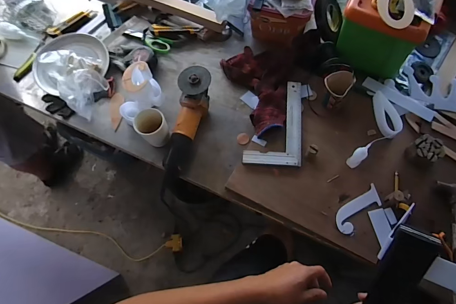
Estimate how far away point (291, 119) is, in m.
0.754
